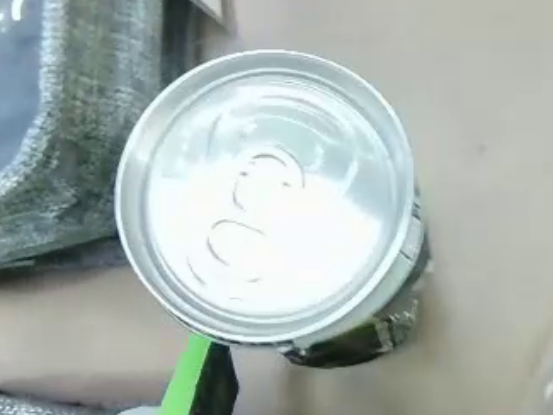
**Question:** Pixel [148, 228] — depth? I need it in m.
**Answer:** 0.112m.

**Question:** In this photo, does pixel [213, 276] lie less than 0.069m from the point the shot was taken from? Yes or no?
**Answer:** No.

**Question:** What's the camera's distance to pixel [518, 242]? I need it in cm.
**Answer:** The camera is 21.8cm from pixel [518, 242].

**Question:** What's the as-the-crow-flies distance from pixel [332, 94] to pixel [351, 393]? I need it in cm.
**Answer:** Looks like 14.2cm.

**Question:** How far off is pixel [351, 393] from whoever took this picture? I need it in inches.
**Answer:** I'd say 8.6in.

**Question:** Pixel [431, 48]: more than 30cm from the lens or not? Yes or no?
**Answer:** No.

